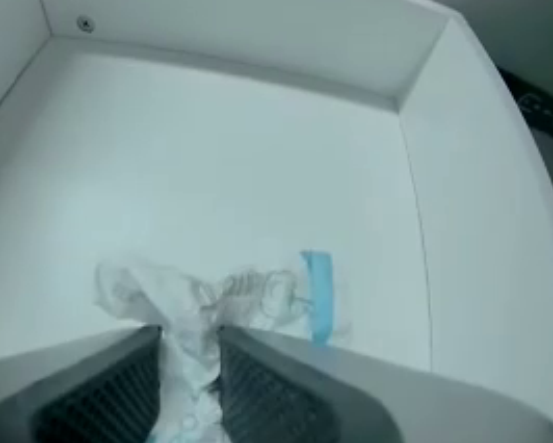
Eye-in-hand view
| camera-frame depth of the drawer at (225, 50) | 21.0 cm |
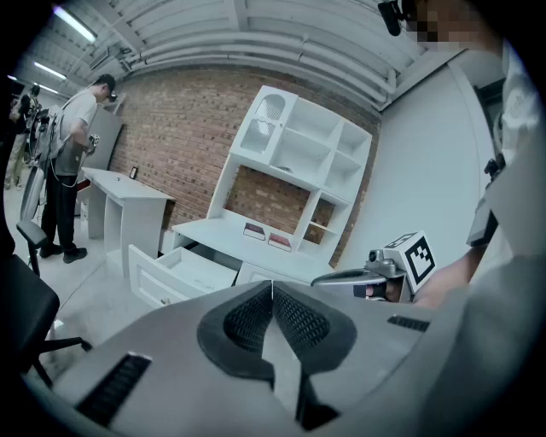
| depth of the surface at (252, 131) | 82.0 cm |
